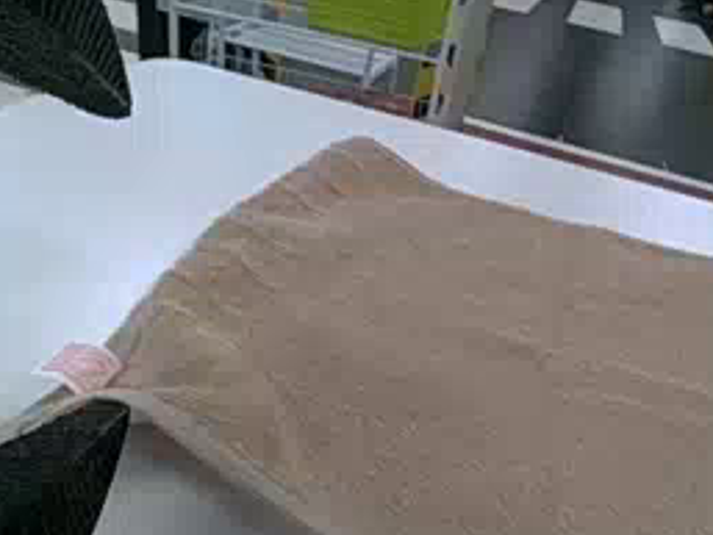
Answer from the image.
depth from camera for the surface at x=559, y=128
Measure in centimetres.
322
What's the depth of the surface at x=317, y=167 in this frame? Measure in centimetres.
44
From this vantage point, how far off is the surface at x=617, y=37? Measure in centimetres.
564
Guess how far the surface at x=342, y=289 is from the lens. Measure in centimetres.
33
For the log: distance between the surface at x=450, y=45 and the surface at x=692, y=45? Measure in centimetres.
555
Range to the surface at x=692, y=45? Measure in centimetres.
580
the depth at the surface at x=450, y=45? Measure in centimetres.
148
